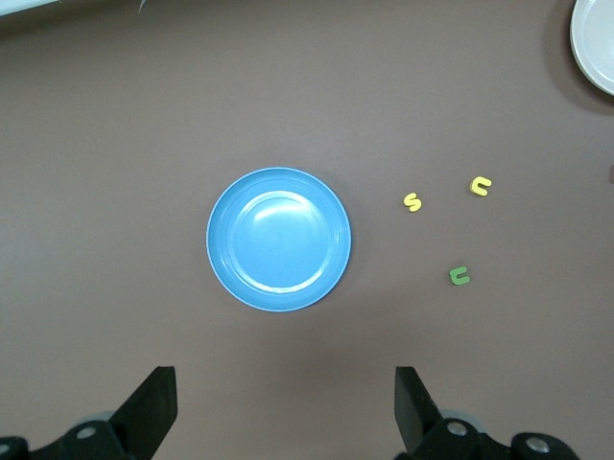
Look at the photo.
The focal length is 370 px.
width of the blue plate ... 0.197 m
